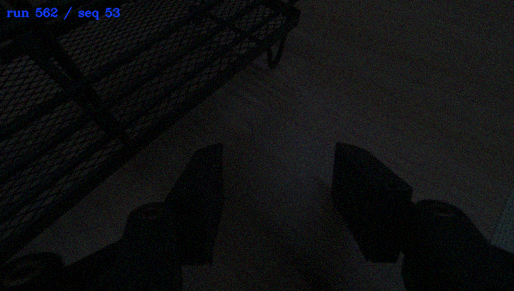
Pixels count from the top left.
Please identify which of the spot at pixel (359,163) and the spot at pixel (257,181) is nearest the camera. The spot at pixel (359,163)
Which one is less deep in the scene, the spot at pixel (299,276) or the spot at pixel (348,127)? The spot at pixel (299,276)
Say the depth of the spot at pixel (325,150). About 4.7 in
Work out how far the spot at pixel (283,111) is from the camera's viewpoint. About 5.2 in
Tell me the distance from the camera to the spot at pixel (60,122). About 5.1 in
